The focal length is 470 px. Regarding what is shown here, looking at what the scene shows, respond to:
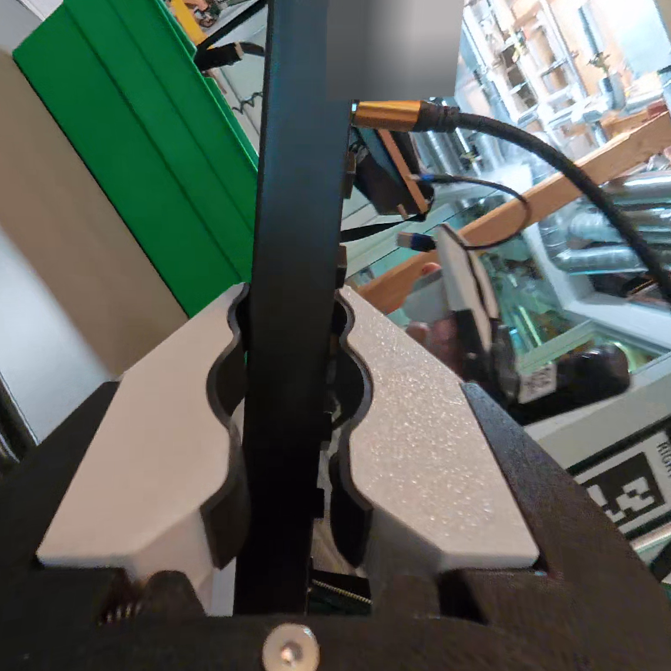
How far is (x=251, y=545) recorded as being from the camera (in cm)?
12.0

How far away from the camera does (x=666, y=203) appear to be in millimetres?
2629

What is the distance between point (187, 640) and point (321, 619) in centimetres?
1.5

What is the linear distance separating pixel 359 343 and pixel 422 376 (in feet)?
0.05

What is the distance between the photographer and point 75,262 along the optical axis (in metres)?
0.24

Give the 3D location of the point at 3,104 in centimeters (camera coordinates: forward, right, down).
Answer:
(25.4, -19.0, -13.2)

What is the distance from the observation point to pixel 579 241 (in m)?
4.29

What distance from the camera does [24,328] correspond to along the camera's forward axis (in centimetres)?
17.5

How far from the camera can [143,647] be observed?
0.162 ft

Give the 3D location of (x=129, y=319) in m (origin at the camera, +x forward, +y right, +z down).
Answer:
(0.262, -0.119, -0.009)

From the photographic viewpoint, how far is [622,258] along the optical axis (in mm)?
3599

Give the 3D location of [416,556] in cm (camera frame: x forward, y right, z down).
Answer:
(6.7, 1.1, 3.1)

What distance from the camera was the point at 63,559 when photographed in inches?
2.38

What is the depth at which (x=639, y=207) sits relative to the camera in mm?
2928
